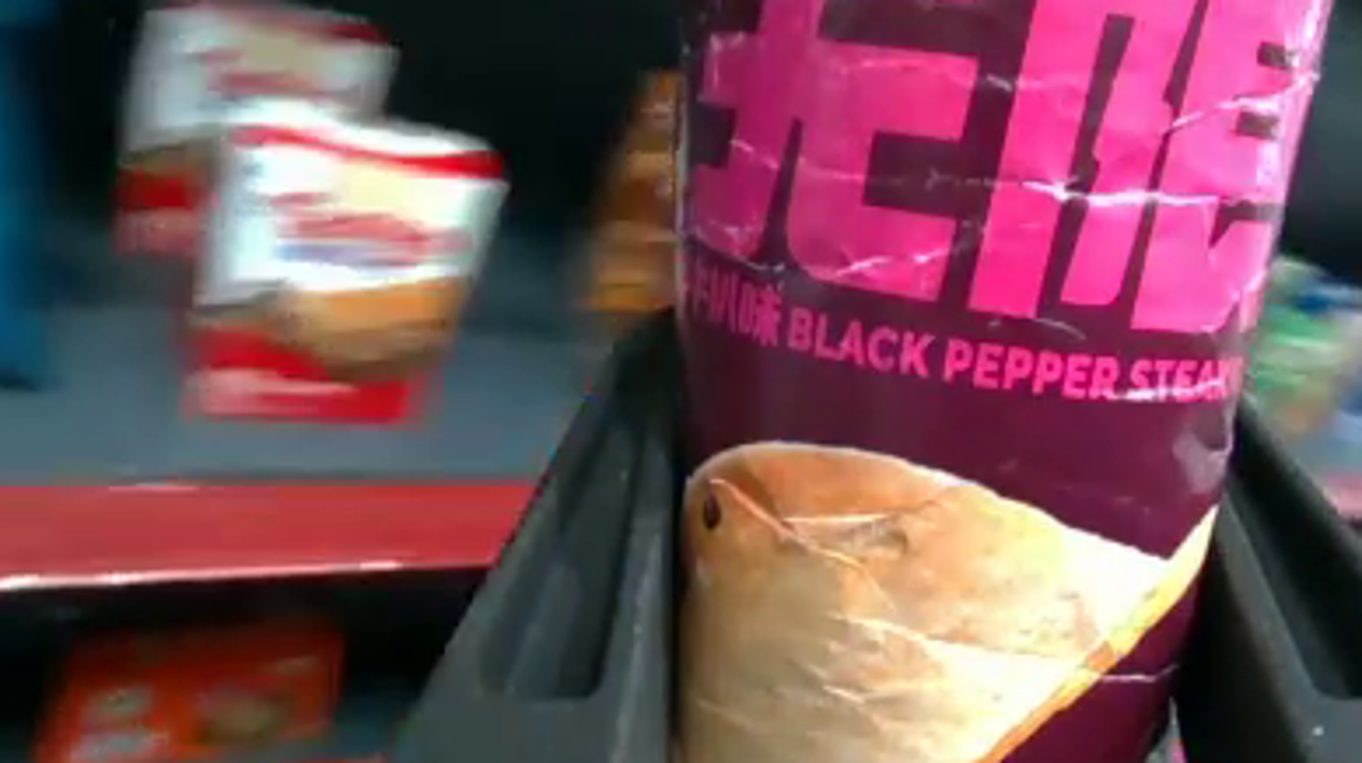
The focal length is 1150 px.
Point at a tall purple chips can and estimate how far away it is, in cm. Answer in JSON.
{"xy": [961, 285], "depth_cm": 7.9}
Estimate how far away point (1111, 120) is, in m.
0.08
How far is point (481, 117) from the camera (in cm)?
68.6
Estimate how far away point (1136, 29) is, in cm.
7.5
